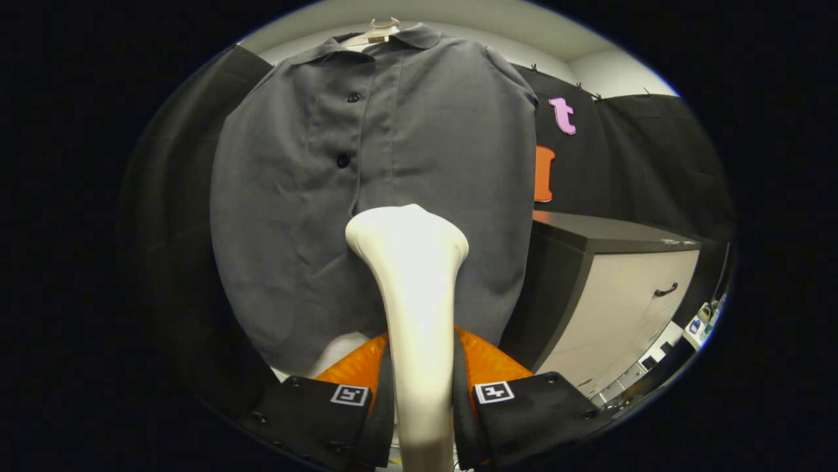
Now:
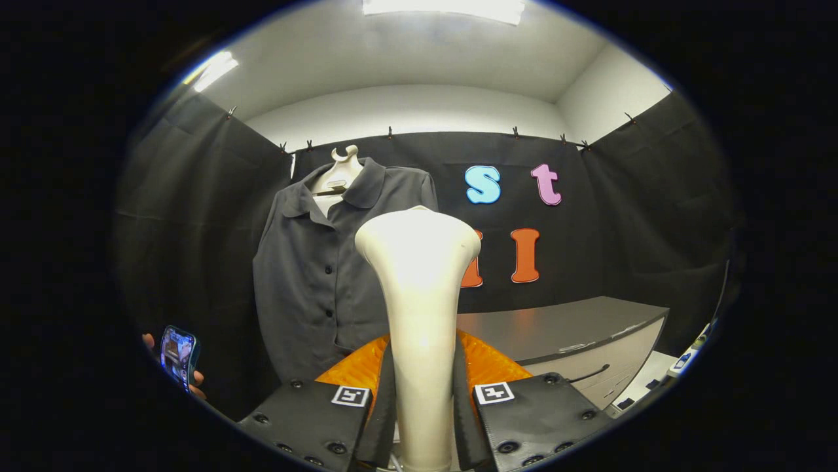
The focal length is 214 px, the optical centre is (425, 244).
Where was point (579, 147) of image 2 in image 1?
[593, 97]
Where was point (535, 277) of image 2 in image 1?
[548, 198]
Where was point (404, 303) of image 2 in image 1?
moved
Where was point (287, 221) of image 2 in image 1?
[294, 69]
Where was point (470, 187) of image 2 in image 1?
hidden
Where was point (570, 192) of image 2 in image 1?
[584, 130]
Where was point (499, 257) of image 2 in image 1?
hidden
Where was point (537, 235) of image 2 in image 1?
[552, 156]
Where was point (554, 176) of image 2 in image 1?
[570, 110]
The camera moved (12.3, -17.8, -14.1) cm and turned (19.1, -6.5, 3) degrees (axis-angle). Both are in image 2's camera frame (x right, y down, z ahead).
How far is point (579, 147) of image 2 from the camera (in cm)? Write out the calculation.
In image 1: (593, 97)
Lens distortion: too large to triangulate
Depth by eye ~ 116.9 cm
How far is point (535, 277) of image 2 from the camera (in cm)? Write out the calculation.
In image 1: (548, 198)
Lens distortion: too large to triangulate
Depth by eye ~ 105.9 cm
